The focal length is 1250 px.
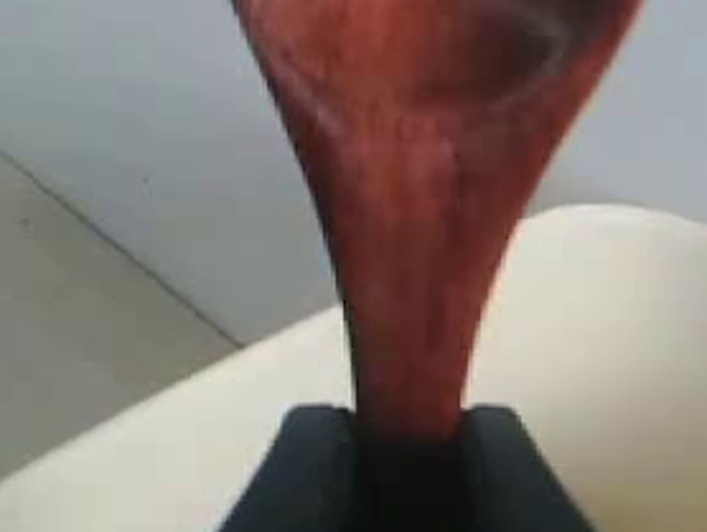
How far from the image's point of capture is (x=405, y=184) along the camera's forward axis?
104 millimetres

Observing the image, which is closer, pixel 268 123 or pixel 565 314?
pixel 565 314

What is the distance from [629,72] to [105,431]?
177mm

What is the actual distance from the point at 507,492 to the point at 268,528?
0.73 inches

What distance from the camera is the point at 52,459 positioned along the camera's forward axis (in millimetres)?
204

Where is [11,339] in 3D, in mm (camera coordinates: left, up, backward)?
(116, -25, -436)

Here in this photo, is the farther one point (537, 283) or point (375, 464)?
point (537, 283)

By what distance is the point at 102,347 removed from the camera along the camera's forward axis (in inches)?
17.44

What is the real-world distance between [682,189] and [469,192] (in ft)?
0.772

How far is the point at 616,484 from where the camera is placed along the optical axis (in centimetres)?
35.2

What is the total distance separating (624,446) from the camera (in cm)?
34.6

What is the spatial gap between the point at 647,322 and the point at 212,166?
0.176 metres

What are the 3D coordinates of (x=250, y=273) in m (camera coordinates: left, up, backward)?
(0.036, -0.002, -0.444)

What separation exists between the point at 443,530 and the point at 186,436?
13.7cm

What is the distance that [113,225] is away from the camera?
485mm

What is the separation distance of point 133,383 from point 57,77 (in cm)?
12.6

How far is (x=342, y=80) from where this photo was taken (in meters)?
0.102

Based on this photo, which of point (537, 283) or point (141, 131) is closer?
point (537, 283)

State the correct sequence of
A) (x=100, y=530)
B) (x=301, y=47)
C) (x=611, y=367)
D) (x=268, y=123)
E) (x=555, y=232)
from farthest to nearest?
(x=268, y=123), (x=611, y=367), (x=555, y=232), (x=100, y=530), (x=301, y=47)

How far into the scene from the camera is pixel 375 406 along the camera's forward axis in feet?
0.362

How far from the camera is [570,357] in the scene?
33.0cm

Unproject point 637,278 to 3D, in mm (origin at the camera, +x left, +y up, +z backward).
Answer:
(-73, -3, -321)

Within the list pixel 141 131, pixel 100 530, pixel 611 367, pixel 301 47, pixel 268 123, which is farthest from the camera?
pixel 141 131
